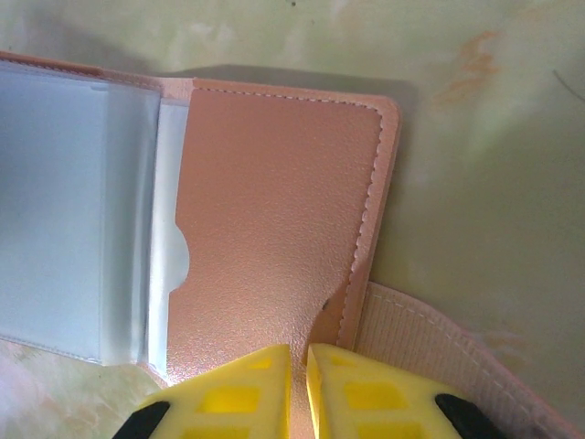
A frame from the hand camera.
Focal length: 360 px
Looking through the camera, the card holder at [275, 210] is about 8.9 cm away.
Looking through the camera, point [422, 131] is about 7.6 cm away.
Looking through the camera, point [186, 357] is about 10.9 cm away.
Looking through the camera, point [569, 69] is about 6.3 cm away.
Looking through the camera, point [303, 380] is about 9.2 cm away.
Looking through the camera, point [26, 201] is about 12.0 cm away.
